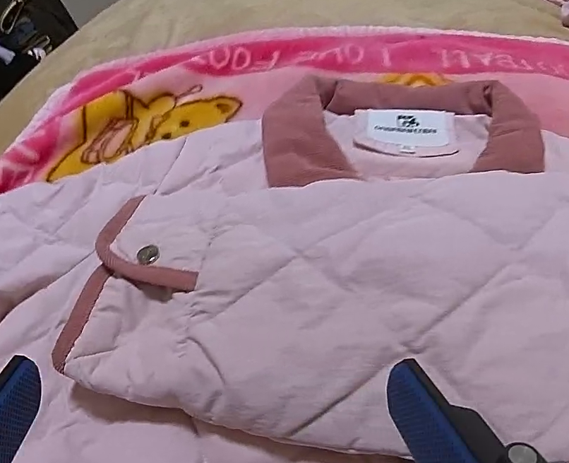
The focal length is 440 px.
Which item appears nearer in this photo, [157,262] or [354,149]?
[157,262]

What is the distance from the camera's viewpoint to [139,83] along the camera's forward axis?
0.51 meters

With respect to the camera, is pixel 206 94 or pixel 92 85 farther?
pixel 92 85

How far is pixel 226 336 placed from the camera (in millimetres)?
201

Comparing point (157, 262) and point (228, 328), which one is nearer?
point (228, 328)

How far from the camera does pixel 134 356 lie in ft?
0.68

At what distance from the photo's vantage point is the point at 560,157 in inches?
11.40

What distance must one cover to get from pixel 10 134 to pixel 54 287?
0.47 metres

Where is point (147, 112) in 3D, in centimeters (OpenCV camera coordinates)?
(-16.4, -14.7, 49.6)

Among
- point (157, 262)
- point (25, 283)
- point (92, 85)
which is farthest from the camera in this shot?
point (92, 85)

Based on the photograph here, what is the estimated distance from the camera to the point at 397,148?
341mm

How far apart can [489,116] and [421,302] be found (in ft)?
0.80

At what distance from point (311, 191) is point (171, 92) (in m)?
0.32

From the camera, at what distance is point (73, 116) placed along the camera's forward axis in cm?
47.1

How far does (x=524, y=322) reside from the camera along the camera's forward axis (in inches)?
6.66

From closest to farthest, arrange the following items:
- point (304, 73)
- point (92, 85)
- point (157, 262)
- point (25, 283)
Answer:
point (157, 262)
point (25, 283)
point (304, 73)
point (92, 85)

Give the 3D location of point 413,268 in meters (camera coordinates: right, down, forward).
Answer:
(0.063, 0.017, 0.205)

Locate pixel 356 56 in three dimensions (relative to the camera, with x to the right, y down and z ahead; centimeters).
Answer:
(9.5, -21.5, 50.1)

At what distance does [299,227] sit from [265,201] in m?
0.04

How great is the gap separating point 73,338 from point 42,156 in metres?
0.34

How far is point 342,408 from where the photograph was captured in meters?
0.17

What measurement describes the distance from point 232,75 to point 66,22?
5.796 ft

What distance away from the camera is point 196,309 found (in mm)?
219
